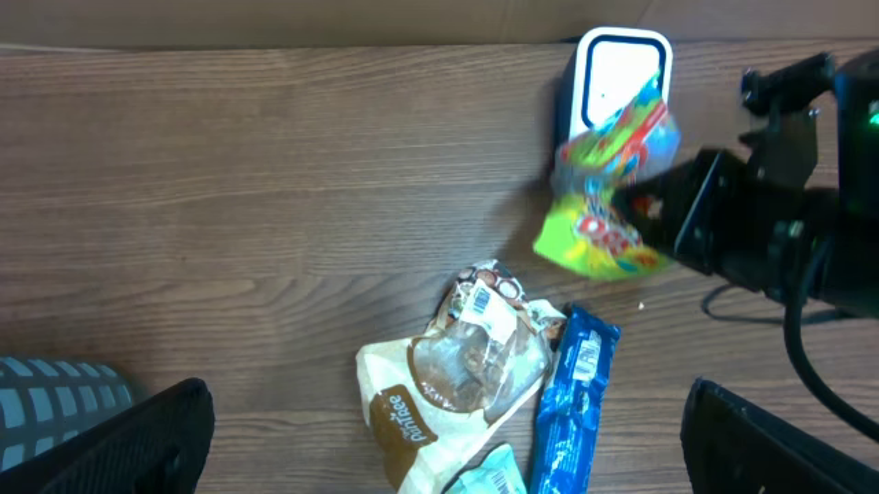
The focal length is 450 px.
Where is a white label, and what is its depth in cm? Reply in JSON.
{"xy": [486, 310], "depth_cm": 40.2}
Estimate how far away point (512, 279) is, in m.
0.430
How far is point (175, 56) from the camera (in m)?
0.483
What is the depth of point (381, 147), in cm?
46.9
